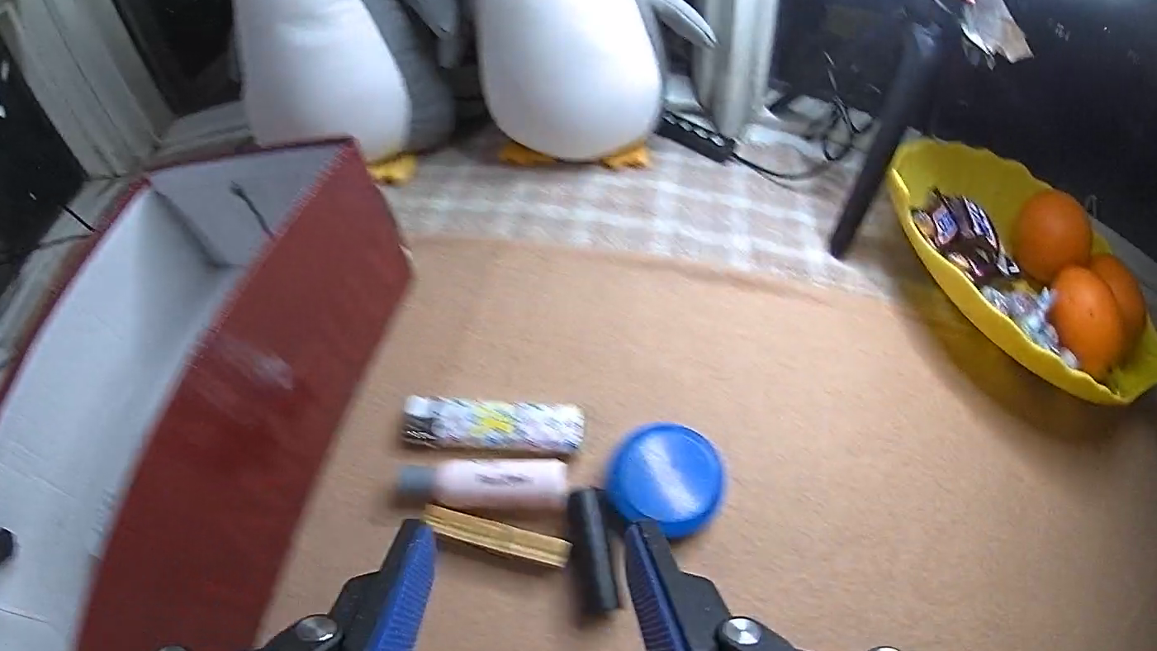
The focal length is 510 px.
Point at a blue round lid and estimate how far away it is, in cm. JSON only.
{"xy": [665, 473], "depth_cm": 20.0}
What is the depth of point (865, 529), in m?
0.187
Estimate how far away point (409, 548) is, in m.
0.102
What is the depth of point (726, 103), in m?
0.306
